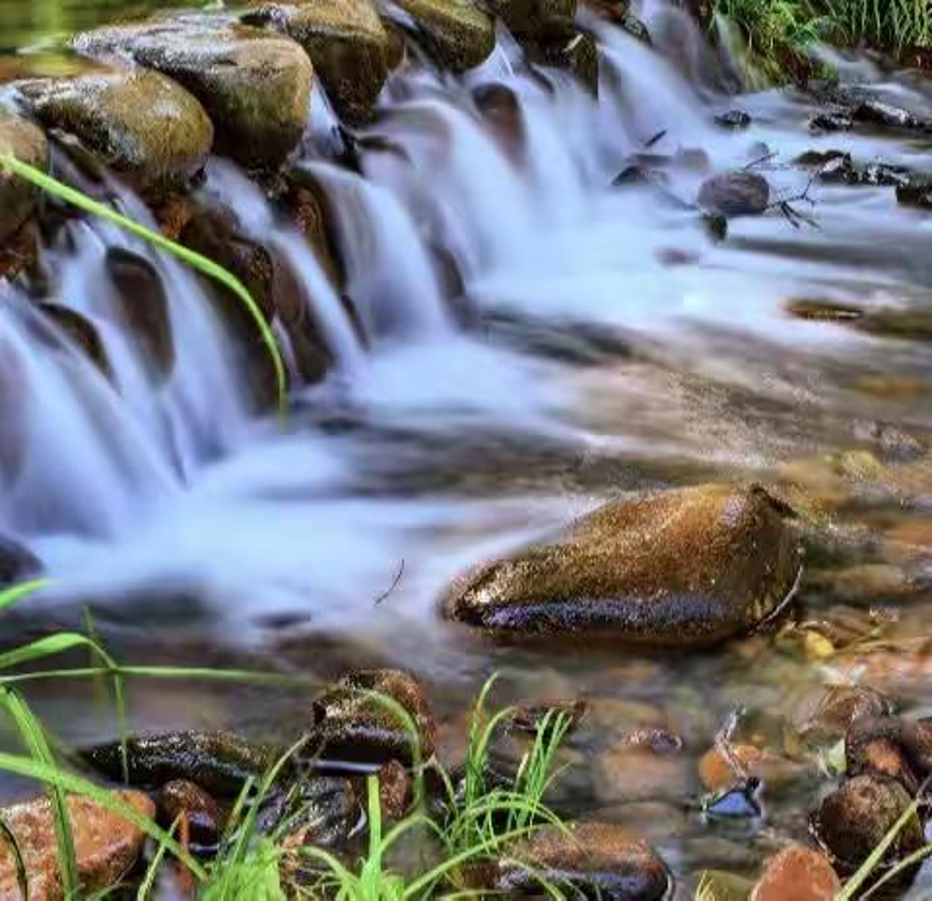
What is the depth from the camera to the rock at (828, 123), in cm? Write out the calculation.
Edge pixels: (808, 123), (853, 121)
Real size across the view: about 23.9 cm
Size in pixels = sqrt((853 - 808)^2 + (123 - 121)^2) = 45 px
Focal length: about 1470 px
Distance from the camera = focal length * real size / size in pixels = 1470 * 23.9 / 45 = 780.7 cm
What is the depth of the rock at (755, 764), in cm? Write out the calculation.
Edge pixels: (698, 776), (800, 765)
Real size across the view: about 17.7 cm
Size in pixels = sqrt((800 - 698)^2 + (776 - 765)^2) = 103 px
Distance from the camera = focal length * real size / size in pixels = 1470 * 17.7 / 103 = 252.6 cm
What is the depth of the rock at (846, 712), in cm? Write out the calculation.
Edge pixels: (798, 735), (881, 694)
Real size across the view: about 17.0 cm
Size in pixels = sqrt((881 - 798)^2 + (735 - 694)^2) = 93 px
Distance from the camera = focal length * real size / size in pixels = 1470 * 17.0 / 93 = 268.7 cm
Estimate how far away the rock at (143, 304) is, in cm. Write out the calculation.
Edge pixels: (118, 247), (163, 375)
Real size across the view: about 36.7 cm
Size in pixels = sqrt((163 - 118)^2 + (375 - 247)^2) = 136 px
Distance from the camera = focal length * real size / size in pixels = 1470 * 36.7 / 136 = 396.7 cm
